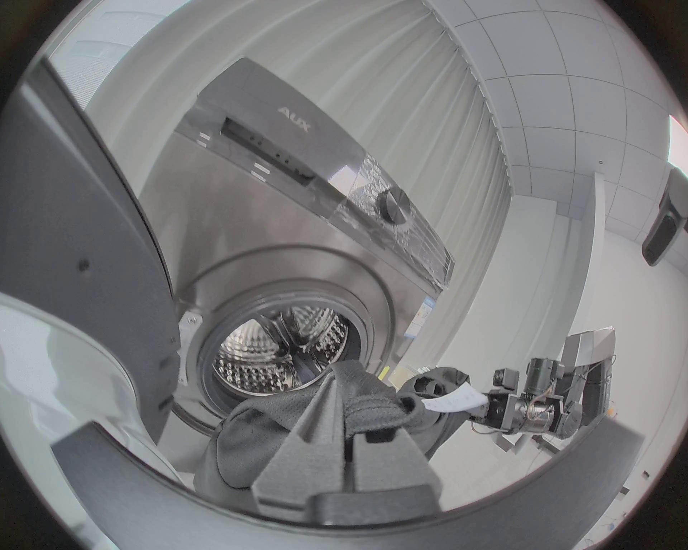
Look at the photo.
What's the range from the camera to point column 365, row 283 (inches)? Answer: 12 in
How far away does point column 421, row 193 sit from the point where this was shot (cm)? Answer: 101 cm
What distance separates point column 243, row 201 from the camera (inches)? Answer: 7 in
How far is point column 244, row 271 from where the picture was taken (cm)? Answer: 21 cm
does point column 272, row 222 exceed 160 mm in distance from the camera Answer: yes
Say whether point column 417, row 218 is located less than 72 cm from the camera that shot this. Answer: yes
